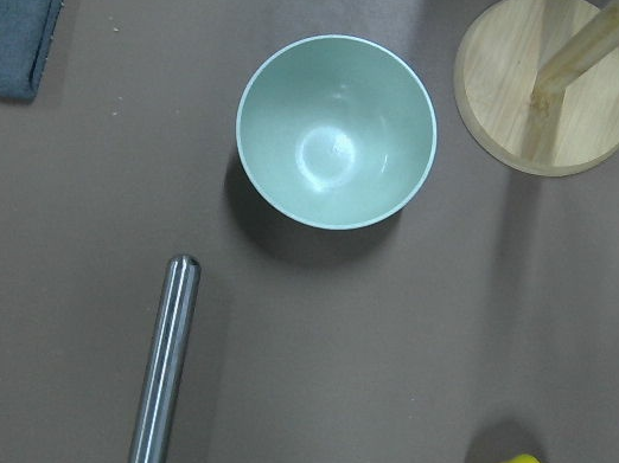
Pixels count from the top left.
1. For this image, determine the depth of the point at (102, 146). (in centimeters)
The camera is separated from the point at (102, 146) by 41.2 cm.
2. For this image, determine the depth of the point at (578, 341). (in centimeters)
The camera is separated from the point at (578, 341) by 40.7 cm.
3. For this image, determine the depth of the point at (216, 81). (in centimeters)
The camera is separated from the point at (216, 81) by 42.4 cm.
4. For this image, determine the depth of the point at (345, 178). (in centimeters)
The camera is separated from the point at (345, 178) by 40.6 cm.
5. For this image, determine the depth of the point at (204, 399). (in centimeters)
The camera is separated from the point at (204, 399) by 38.7 cm.
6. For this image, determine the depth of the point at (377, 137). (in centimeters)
The camera is separated from the point at (377, 137) by 40.4 cm.
